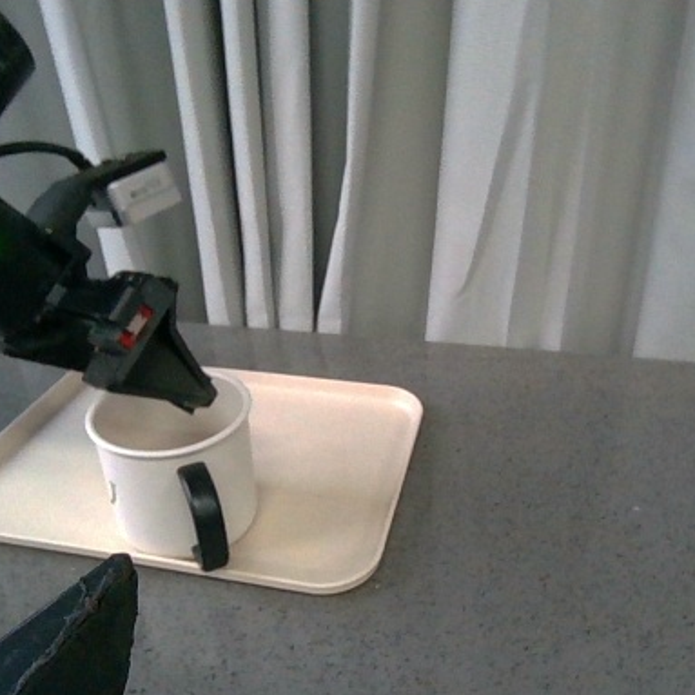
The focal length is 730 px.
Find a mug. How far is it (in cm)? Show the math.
Pixel: (178, 467)
Endpoints: (107, 490), (251, 463)
Apparent size = sqrt((251 - 107)**2 + (490 - 463)**2) = 147 px
Physical size ~ 8.6 cm
Depth = focal length * physical size / apparent size = 730 * 8.6 / 147 = 42.7 cm
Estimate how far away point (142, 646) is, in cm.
38.2
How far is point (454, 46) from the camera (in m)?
0.518
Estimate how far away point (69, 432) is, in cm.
55.3
